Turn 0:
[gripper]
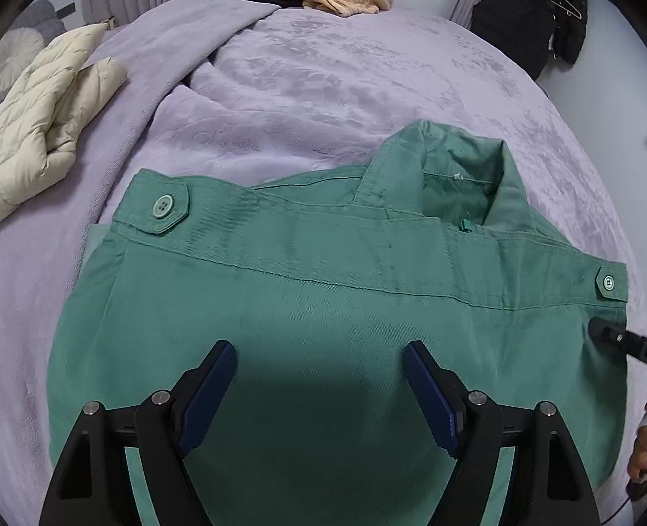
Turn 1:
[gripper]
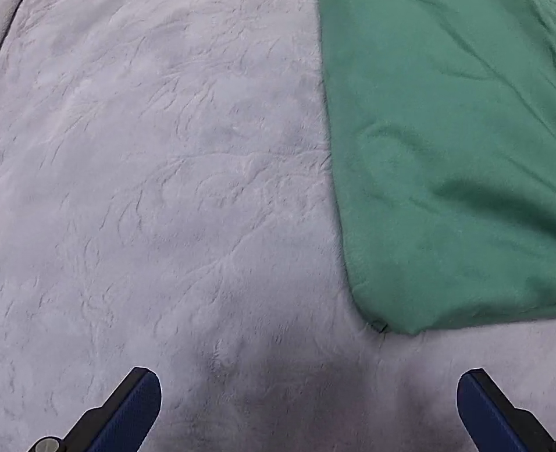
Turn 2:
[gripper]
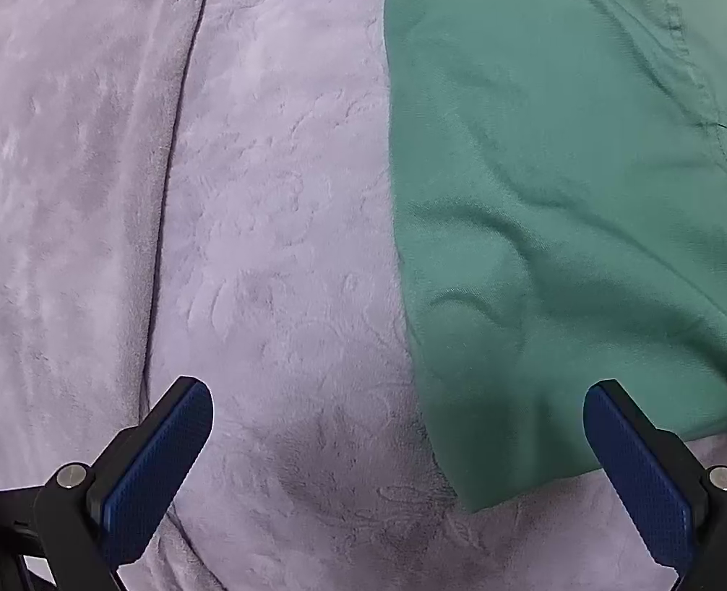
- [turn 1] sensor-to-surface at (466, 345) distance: 17.8 cm
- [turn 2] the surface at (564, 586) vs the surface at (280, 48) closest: the surface at (564, 586)
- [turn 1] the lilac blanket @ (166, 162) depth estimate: 20.4 cm
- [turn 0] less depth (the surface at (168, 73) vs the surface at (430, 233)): the surface at (430, 233)
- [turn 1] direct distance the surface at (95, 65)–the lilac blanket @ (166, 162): 10.6 cm
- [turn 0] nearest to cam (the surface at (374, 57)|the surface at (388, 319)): the surface at (388, 319)
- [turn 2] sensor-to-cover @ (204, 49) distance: 25.7 cm
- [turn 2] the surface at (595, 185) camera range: 17.9 cm
